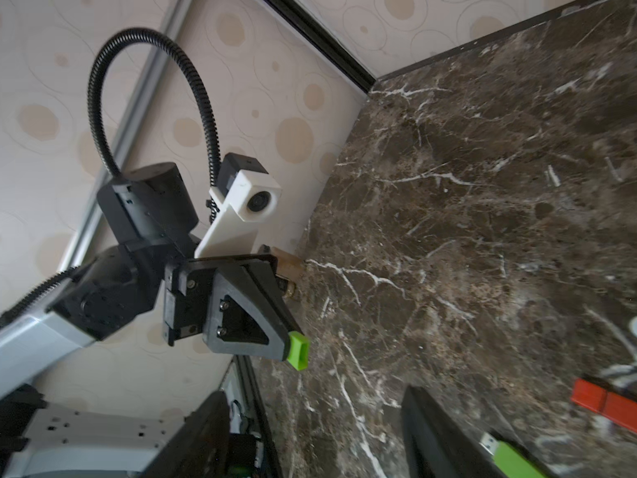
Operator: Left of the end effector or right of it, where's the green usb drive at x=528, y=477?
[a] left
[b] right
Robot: [b]
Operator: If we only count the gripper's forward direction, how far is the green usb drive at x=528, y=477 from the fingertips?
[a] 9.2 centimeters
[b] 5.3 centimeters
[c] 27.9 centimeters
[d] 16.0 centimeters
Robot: [b]
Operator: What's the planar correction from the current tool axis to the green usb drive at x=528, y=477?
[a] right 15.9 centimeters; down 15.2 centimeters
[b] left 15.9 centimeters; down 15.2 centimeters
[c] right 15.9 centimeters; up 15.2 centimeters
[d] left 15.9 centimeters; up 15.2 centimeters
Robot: [a]
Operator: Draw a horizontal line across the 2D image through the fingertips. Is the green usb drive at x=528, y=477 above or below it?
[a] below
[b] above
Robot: [a]
